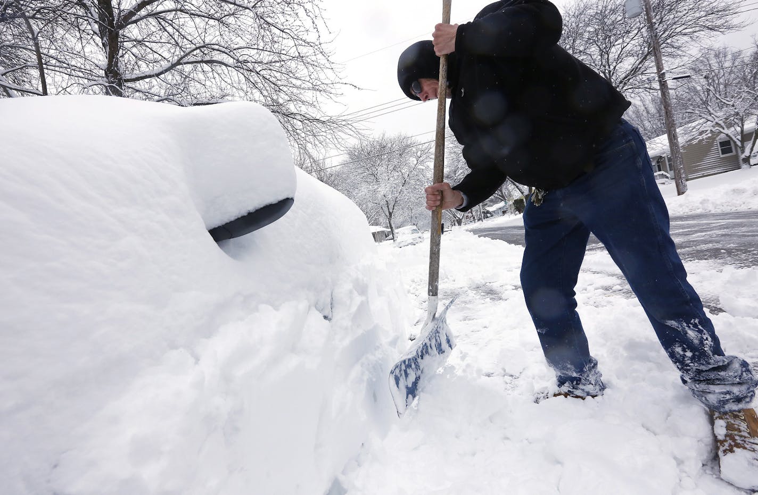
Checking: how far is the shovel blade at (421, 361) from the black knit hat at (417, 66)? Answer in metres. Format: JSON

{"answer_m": 1.2}

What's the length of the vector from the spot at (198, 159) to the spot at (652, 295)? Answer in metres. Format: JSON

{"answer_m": 1.5}

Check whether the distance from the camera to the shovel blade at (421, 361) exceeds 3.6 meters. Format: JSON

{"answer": false}

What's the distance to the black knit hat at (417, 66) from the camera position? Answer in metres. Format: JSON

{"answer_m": 1.7}

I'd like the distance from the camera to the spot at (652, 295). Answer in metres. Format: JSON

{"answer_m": 1.3}

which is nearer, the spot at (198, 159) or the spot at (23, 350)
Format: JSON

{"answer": "spot at (23, 350)"}

